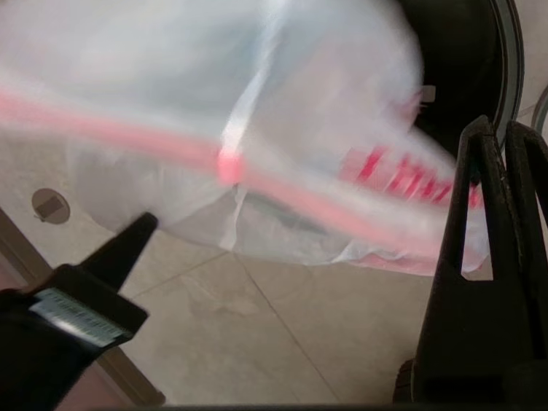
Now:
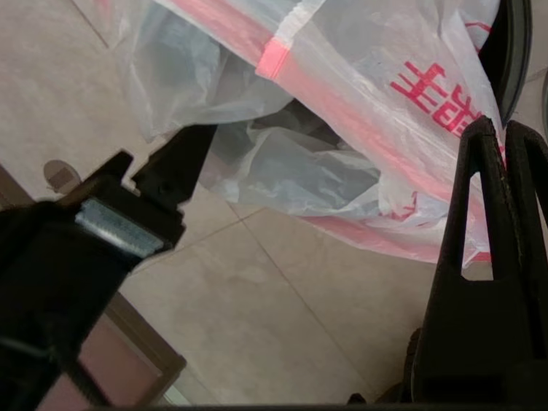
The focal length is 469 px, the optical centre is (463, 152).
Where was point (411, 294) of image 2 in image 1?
[399, 325]
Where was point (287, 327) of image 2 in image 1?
[273, 361]
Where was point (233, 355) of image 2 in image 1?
[215, 391]
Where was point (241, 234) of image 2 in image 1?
[231, 264]
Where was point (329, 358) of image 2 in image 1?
[315, 393]
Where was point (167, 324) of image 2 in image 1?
[148, 358]
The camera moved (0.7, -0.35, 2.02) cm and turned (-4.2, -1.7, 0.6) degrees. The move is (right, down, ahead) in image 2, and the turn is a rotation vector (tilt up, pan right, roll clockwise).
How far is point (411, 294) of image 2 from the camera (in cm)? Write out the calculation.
Match in image 1: (399, 325)
Lens distortion: small
With the camera's turn undone = (399, 325) rotated by (4.2, 1.7, -0.6) degrees = (416, 287)
Parallax in y = 287 − 294 = -7 px, too small to triangulate
Depth ≈ 70.3 cm
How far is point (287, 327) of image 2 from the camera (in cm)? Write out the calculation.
Match in image 1: (273, 361)
Lens distortion: small
With the camera's turn undone = (273, 361) rotated by (4.2, 1.7, -0.6) degrees = (296, 321)
Parallax in x = 296 − 287 = 9 px, too small to triangulate
Depth ≈ 76.9 cm
